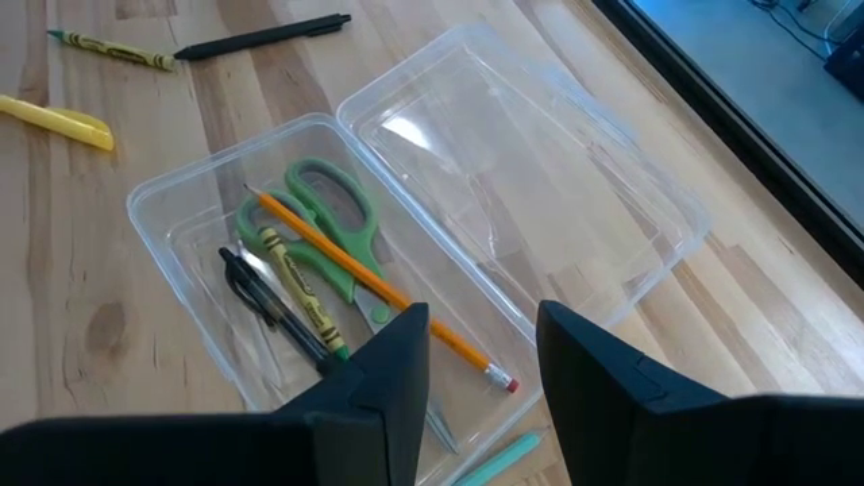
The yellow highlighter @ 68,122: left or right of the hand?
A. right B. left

B

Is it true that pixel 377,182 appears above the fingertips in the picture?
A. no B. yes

B

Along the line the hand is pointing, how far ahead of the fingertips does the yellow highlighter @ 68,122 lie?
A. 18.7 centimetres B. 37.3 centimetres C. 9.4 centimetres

A

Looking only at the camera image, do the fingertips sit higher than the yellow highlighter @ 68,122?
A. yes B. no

B

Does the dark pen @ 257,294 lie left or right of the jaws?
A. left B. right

A

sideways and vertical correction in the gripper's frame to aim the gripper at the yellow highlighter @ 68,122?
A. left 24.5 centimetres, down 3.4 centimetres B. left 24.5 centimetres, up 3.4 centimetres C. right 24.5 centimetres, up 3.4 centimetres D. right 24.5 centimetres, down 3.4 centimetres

B

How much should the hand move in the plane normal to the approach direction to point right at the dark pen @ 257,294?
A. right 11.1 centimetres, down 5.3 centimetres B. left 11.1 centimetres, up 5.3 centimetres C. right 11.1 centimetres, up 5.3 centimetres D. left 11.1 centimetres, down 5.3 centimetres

D

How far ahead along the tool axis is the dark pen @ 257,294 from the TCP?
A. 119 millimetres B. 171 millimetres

A

